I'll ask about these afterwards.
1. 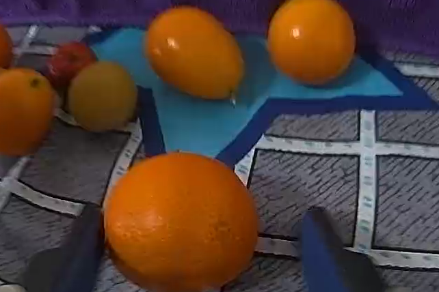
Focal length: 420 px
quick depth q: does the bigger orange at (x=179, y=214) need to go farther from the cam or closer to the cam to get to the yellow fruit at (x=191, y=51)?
farther
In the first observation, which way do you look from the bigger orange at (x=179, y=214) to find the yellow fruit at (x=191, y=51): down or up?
up
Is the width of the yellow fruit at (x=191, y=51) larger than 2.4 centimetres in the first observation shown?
yes
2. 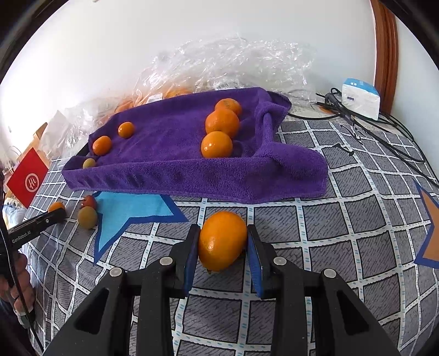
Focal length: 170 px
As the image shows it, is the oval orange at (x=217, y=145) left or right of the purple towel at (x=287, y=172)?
left
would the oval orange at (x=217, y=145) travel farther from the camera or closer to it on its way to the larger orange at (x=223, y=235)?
closer
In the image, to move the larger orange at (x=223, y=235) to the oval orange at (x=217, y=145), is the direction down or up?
up
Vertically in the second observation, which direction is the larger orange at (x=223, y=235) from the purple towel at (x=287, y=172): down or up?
down
